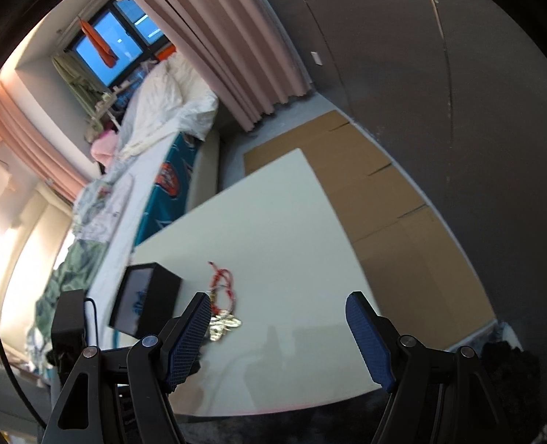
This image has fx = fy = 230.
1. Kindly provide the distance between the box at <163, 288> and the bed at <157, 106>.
154.3 cm
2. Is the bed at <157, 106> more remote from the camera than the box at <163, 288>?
Yes
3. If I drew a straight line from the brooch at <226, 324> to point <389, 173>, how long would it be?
83.4 cm
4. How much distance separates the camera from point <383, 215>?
72.0 cm
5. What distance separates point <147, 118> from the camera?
134.7 cm
